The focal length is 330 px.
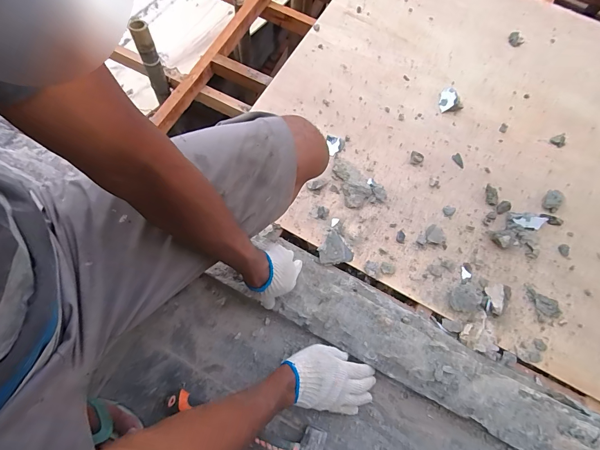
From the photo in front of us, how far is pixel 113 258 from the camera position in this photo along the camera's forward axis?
1.358 ft

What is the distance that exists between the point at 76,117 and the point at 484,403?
0.703 m

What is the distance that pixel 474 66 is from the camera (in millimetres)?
1007

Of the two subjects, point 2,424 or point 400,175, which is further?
point 400,175

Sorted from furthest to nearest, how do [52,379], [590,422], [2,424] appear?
[590,422] → [52,379] → [2,424]

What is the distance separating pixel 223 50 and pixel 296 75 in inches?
10.79

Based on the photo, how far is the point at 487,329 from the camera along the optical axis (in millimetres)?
741

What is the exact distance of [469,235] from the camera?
837mm

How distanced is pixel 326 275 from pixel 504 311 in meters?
0.440

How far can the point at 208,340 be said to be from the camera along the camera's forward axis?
2.092ft

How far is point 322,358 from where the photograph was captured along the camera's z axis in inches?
21.50

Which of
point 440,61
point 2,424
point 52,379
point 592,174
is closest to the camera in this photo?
point 2,424

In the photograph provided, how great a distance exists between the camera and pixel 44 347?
0.345 meters

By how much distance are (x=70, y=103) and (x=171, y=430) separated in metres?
0.318

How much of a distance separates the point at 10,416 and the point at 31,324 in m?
0.087

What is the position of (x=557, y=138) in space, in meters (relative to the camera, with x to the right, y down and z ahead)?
(0.721, -0.244, 0.915)

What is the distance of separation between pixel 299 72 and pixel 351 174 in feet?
1.205

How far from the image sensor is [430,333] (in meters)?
0.635

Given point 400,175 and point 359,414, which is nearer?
point 359,414

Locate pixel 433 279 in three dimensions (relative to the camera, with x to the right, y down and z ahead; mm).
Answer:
(329, 133, 803)

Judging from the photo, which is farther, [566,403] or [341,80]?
[341,80]

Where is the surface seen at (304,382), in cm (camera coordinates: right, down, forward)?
(0.8, 25.0, 51.9)

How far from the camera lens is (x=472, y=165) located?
90.3cm
